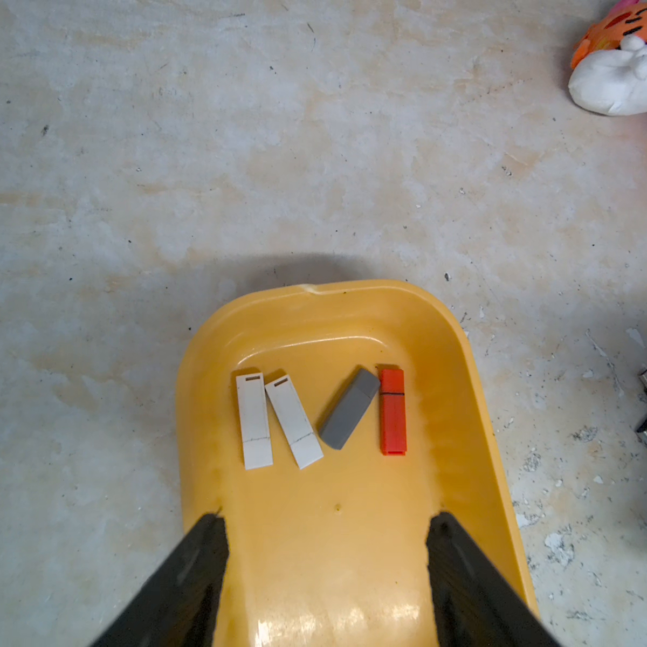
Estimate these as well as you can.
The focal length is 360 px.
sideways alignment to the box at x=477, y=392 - right: 8.0 cm
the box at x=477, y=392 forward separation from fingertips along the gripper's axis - 10.4 cm
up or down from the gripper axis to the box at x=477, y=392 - down
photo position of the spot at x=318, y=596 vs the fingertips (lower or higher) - lower
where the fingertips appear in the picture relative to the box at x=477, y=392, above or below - below
